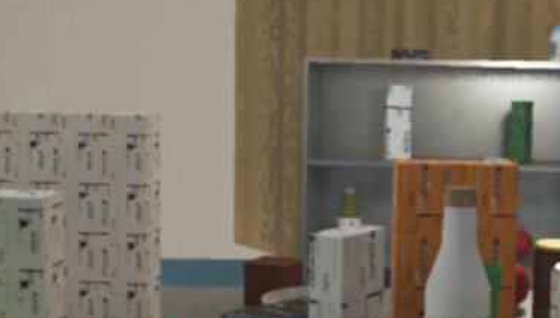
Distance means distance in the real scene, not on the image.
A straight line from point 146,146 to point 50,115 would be 0.13 m long.
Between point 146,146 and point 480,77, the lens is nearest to point 146,146.
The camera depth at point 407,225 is 1.19 m.
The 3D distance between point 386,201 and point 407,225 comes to 1.56 m.
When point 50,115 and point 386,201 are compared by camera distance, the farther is point 386,201.
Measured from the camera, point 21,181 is 1.22 m away.
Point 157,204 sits 1.23 m from the camera.
